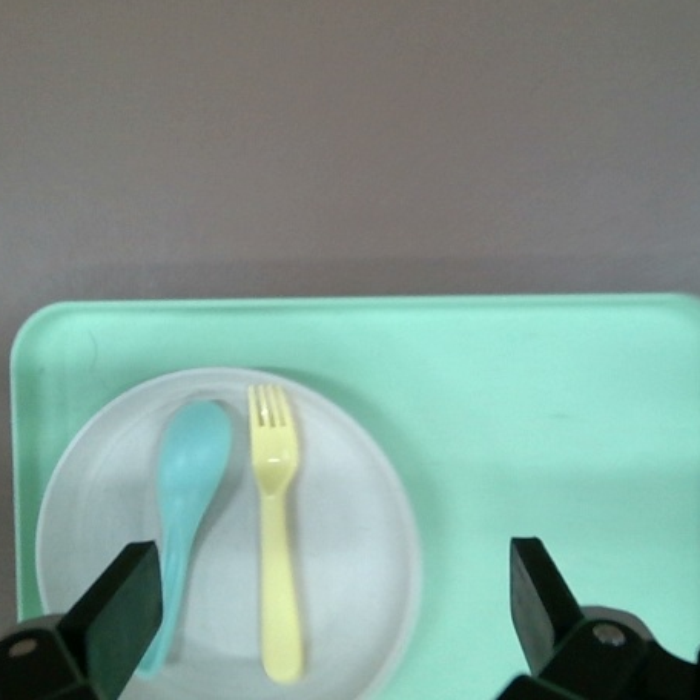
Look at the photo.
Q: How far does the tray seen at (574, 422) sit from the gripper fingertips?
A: 18.4 cm
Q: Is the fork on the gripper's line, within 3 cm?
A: no
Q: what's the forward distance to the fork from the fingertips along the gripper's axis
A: 14.7 cm
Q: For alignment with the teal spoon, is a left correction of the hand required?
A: yes
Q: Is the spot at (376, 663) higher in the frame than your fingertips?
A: no
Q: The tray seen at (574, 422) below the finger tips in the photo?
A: no
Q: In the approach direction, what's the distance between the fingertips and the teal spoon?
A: 14.1 cm
